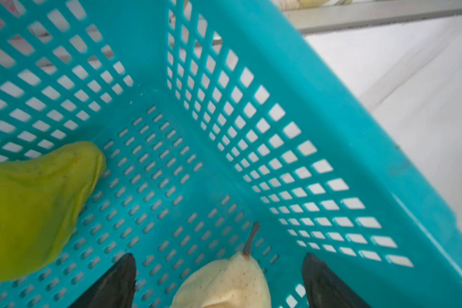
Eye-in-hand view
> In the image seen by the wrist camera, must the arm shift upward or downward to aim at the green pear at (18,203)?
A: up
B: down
A
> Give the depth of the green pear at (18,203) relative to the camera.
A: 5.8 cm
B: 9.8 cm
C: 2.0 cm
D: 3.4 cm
B
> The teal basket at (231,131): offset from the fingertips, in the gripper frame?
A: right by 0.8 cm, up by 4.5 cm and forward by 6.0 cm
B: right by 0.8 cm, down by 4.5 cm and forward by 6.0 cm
A
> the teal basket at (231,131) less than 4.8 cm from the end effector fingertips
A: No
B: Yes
A
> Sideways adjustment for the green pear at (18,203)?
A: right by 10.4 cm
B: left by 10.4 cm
B
